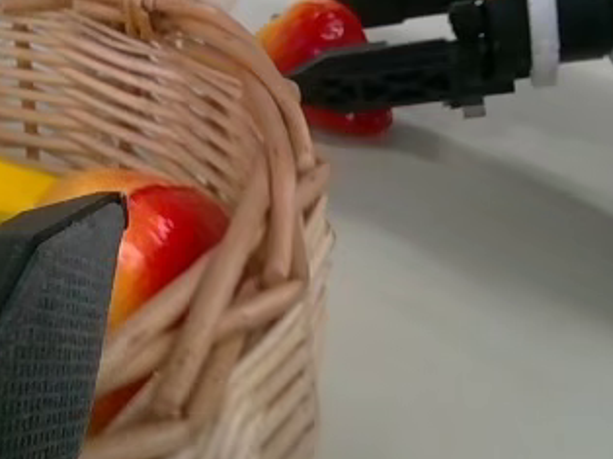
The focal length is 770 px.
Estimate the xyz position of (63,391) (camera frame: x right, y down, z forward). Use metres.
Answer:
(-0.026, 0.017, 0.083)

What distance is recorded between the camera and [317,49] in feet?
1.080

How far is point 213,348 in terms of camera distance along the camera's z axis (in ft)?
0.374

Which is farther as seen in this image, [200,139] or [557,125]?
[557,125]

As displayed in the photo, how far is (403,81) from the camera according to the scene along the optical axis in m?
0.307

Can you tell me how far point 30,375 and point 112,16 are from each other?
0.519ft

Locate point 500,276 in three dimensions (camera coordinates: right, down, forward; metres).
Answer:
(0.073, 0.017, 0.288)

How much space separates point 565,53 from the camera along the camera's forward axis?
30.1cm

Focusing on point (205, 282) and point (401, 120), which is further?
point (401, 120)

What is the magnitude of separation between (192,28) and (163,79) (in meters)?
0.023

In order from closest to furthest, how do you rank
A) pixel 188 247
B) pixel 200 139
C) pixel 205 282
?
pixel 205 282, pixel 188 247, pixel 200 139

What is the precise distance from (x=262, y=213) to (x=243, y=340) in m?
0.023

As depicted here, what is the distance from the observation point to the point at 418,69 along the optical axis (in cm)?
30.1

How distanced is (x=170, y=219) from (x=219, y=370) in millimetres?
53

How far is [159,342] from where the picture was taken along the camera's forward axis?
0.358 feet

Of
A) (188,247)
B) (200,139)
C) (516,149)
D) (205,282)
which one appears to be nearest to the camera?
(205,282)

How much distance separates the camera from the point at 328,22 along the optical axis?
13.06 inches

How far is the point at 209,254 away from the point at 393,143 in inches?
9.16

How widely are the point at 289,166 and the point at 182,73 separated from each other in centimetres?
8.0

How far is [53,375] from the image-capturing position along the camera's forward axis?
0.263 ft

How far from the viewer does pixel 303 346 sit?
0.451ft

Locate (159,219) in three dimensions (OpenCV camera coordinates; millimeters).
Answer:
(-30, -2, 157)
